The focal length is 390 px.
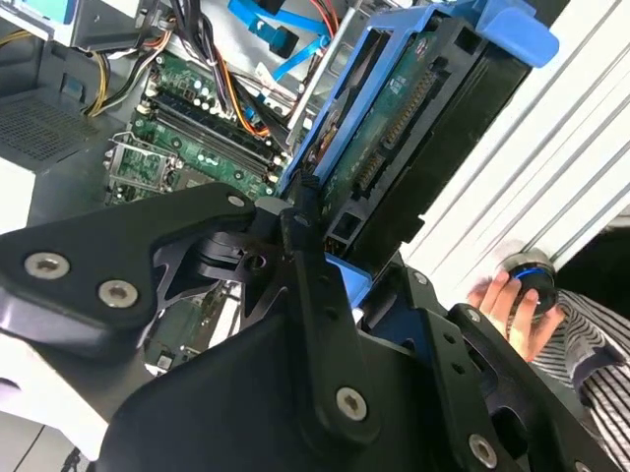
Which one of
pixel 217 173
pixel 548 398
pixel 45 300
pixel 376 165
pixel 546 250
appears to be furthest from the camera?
pixel 546 250

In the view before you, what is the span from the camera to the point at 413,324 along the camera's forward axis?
10.5 centimetres

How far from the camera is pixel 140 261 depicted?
7.7 cm

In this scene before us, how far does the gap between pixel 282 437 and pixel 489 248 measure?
488 mm

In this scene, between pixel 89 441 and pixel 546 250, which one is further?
pixel 546 250

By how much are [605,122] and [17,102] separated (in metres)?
0.590

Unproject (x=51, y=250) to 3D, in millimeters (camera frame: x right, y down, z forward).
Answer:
(-47, 3, 69)

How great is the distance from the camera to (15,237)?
0.223 ft

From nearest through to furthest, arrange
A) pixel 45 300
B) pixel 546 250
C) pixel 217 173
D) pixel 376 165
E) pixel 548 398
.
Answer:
pixel 45 300, pixel 548 398, pixel 376 165, pixel 217 173, pixel 546 250

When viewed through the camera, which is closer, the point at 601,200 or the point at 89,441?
the point at 89,441

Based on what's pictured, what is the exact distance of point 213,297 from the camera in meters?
0.505

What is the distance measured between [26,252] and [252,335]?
0.043 metres

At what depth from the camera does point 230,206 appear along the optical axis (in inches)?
4.32

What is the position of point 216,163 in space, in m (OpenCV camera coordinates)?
(-0.109, -0.078, 0.438)

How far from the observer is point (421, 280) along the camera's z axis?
0.130 m

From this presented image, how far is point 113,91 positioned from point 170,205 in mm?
385

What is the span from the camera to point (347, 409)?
0.064 metres

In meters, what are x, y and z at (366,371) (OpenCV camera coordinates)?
(0.010, 0.026, 0.073)

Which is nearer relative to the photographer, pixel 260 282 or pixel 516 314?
pixel 260 282

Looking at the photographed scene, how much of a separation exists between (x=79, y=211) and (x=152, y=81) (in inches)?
6.39

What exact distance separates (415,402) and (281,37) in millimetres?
193

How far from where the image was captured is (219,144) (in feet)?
1.370

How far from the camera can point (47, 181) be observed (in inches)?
12.66
